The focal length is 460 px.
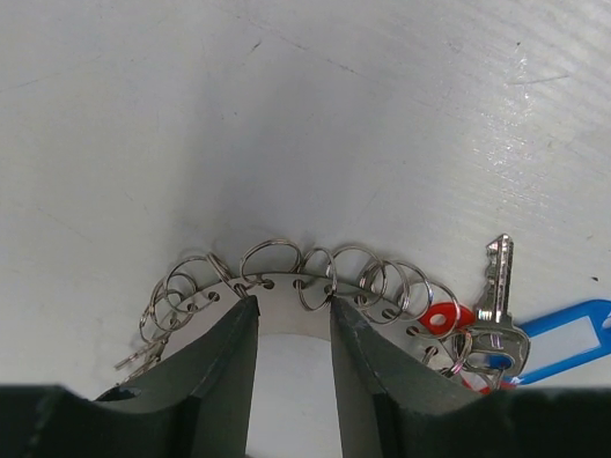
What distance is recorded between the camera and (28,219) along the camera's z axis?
16.9cm

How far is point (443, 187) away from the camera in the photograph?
14.5 centimetres

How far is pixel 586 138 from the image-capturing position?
133 mm

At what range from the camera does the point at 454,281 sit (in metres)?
0.157

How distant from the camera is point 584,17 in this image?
12.1cm

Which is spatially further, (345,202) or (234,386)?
(345,202)

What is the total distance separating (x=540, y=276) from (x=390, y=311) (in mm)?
51

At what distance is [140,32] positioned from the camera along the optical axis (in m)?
0.137

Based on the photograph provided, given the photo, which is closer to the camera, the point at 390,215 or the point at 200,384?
the point at 200,384

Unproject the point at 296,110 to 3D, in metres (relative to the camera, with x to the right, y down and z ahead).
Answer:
(-0.003, -0.036, 0.140)

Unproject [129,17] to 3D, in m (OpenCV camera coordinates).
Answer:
(-0.052, -0.062, 0.136)

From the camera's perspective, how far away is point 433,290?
159 millimetres

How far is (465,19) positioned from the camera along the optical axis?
125mm

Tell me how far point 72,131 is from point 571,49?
15.3 cm

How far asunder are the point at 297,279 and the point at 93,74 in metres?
0.094

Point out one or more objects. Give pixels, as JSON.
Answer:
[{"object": "keyring", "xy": [295, 316]}]

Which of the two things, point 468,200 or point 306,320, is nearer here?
point 468,200

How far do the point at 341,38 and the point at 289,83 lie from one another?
19 millimetres
